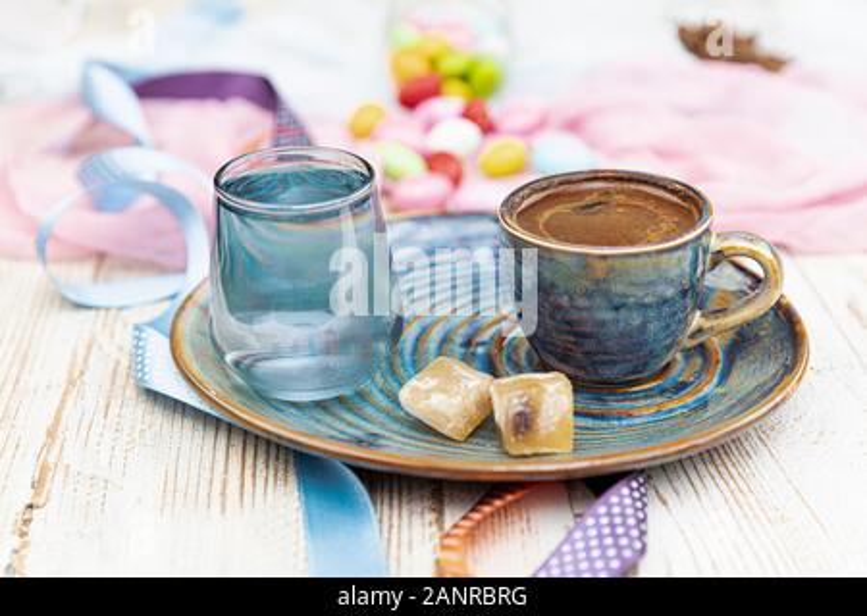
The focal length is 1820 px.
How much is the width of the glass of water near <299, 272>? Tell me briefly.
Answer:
The glass of water near <299, 272> is roughly 5.7 cm across.
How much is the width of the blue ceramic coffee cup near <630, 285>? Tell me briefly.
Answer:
The blue ceramic coffee cup near <630, 285> is roughly 8.2 cm across.
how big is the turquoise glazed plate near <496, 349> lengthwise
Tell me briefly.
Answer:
The physical length of the turquoise glazed plate near <496, 349> comes to roughly 19.3 cm.
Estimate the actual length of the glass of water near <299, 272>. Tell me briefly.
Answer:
In real life, the glass of water near <299, 272> is about 8.1 cm long.
